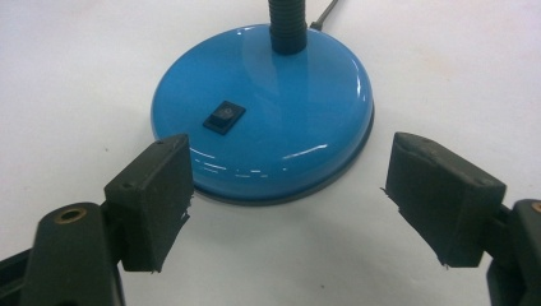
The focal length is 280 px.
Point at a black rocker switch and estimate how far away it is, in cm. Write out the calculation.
Position in the image: (225, 116)
Edges: (212, 130), (235, 104)
Size in pixels = √((235 − 212)² + (130 − 104)²) = 35 px
True size ≈ 2.0 cm
Distance = focal length × true size / size in pixels = 280 × 2.0 / 35 = 16.0 cm
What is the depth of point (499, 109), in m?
0.172
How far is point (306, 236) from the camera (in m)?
0.138
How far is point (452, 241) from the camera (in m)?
0.073
